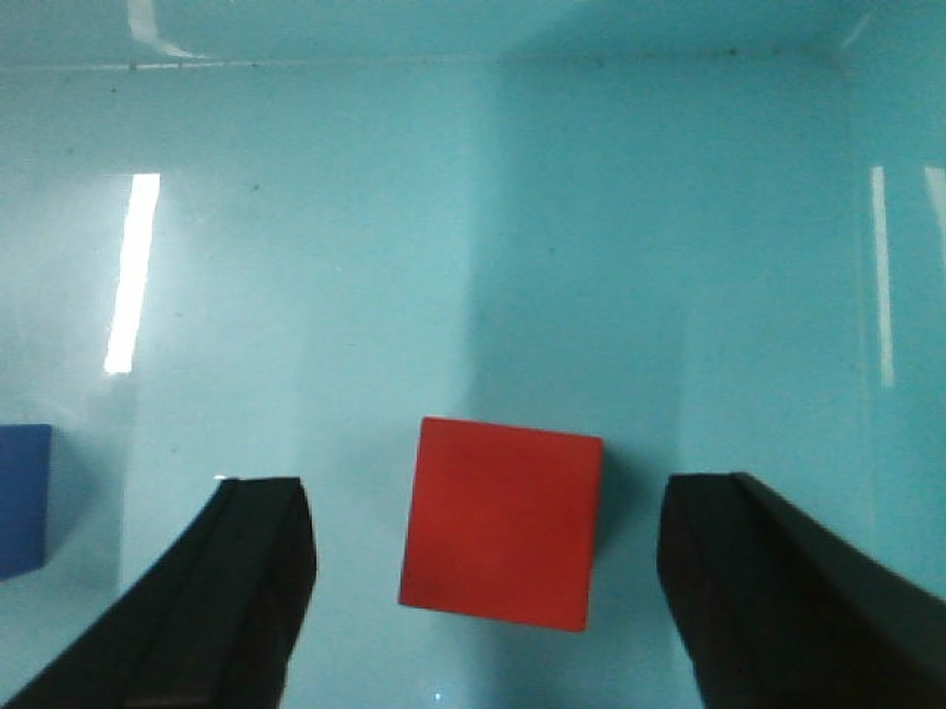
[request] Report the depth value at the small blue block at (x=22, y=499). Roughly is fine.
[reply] 0.17 m
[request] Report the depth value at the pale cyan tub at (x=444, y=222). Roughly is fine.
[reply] 0.18 m
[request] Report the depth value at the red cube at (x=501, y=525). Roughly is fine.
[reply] 0.14 m
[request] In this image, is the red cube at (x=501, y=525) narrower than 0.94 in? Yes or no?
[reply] No
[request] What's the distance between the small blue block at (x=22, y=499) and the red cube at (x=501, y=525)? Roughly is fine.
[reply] 0.12 m
